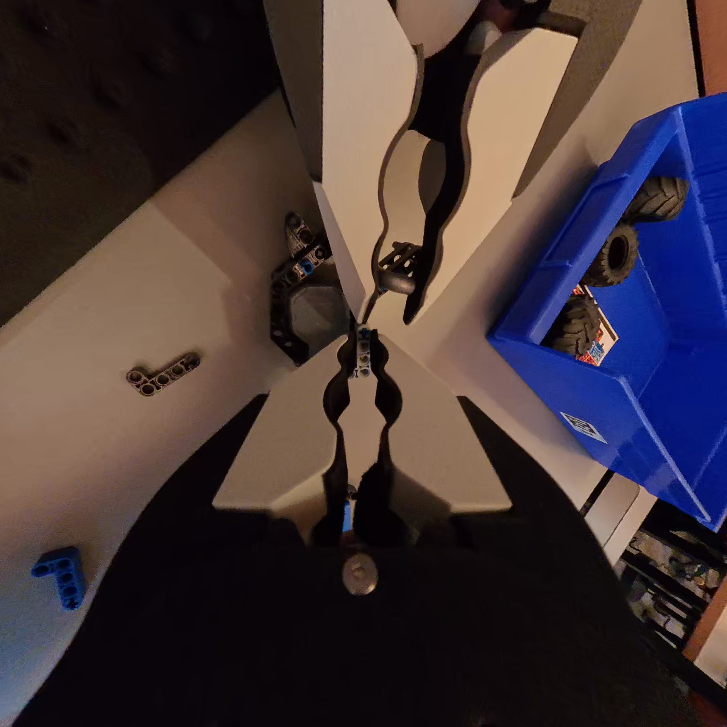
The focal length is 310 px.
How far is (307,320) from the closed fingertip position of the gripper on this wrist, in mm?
29

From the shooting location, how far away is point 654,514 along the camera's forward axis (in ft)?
5.08

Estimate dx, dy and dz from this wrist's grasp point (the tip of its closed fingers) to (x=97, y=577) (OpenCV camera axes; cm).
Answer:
(-14.4, 13.1, 1.2)

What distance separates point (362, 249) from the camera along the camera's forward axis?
0.11 metres

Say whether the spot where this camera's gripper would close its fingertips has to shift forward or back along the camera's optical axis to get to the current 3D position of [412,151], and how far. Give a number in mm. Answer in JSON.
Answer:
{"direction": "forward", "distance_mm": 39}

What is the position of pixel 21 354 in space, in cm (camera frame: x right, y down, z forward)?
(-15.0, -0.4, 13.4)

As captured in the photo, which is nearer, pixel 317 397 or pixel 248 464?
pixel 248 464

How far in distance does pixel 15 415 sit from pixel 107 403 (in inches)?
1.30

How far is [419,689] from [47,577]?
215 millimetres

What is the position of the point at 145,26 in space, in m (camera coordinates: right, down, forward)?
(-0.083, -0.128, 0.116)

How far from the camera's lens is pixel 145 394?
0.15 meters

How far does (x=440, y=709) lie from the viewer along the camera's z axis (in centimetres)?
3.7

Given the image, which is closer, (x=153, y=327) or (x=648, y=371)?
(x=153, y=327)

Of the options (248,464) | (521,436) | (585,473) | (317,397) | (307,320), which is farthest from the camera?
(585,473)

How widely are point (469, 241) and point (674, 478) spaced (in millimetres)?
262

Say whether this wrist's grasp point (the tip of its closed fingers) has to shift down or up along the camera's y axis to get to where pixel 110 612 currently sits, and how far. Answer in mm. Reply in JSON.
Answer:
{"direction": "down", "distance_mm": 54}

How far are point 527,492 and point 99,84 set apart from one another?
0.19 metres

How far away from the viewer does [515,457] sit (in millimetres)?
75

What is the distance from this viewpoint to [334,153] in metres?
0.09

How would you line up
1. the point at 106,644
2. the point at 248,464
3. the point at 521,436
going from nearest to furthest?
the point at 106,644, the point at 248,464, the point at 521,436

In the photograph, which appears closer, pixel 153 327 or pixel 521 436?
pixel 153 327

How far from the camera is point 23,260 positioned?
0.389 ft

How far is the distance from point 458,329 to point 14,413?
25.5cm

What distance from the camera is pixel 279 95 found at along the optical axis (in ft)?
0.51

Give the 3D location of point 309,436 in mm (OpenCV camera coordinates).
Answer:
(-14, 19, 79)

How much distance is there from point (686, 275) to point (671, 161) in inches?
5.01

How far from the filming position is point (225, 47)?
0.424ft
